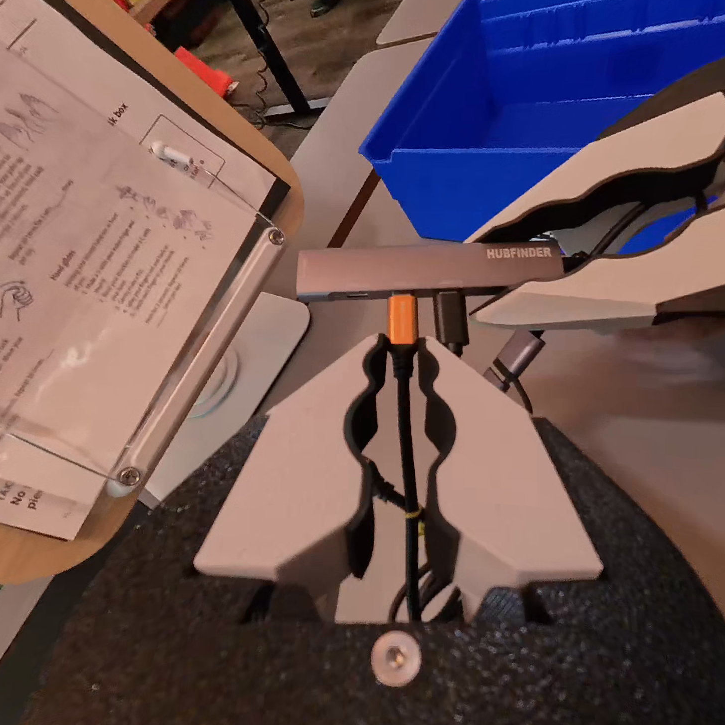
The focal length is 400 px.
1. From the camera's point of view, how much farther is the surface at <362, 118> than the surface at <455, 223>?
0.212 meters
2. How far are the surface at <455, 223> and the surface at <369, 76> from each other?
0.402 meters
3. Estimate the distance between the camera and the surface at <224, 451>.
0.088 meters
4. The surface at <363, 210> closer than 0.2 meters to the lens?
no
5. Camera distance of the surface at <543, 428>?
0.089 meters
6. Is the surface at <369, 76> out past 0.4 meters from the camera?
yes
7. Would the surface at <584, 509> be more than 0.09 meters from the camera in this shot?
no
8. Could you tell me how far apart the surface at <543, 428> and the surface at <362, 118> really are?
0.583 meters
